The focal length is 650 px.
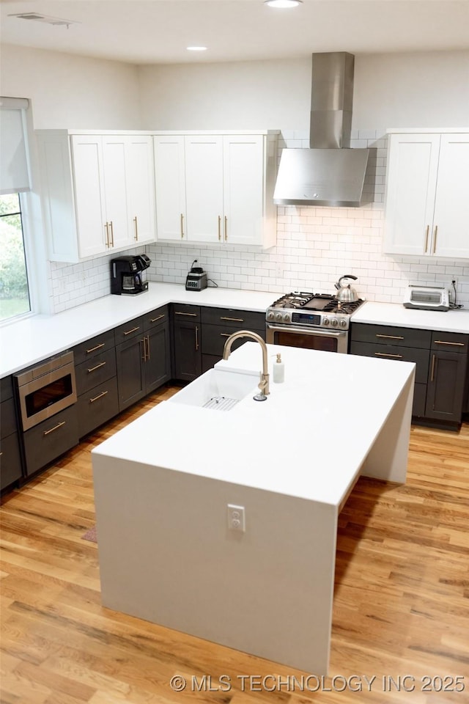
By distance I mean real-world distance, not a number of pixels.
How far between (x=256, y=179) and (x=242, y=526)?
3.65 metres

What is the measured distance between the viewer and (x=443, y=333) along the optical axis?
5137 mm

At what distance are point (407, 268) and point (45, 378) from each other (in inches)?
128

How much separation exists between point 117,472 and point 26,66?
3378 mm

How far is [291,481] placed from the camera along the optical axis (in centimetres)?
282

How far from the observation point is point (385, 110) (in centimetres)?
545

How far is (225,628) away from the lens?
121 inches

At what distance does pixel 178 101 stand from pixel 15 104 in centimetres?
182

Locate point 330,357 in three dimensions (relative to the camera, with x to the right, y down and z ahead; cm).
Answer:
(66, 4, 445)

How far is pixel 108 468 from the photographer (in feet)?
10.1

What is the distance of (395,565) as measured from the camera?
3.72m

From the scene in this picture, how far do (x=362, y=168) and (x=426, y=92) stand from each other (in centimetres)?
83

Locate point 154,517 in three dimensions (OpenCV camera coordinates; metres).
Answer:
(-0.38, 0.79, 3.07)

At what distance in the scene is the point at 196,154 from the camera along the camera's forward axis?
19.1 feet

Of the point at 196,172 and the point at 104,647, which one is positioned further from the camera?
the point at 196,172

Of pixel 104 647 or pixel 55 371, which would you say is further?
pixel 55 371

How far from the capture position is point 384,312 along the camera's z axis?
5.55 metres

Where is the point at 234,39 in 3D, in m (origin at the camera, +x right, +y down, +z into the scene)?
(0.00, -2.16, 4.47)

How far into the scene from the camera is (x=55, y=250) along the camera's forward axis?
526 centimetres

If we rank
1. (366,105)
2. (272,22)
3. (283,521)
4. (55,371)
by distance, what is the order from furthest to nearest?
(366,105) → (55,371) → (272,22) → (283,521)

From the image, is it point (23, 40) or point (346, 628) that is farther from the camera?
point (23, 40)

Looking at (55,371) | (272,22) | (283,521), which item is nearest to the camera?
(283,521)

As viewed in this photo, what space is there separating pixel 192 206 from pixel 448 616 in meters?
4.10
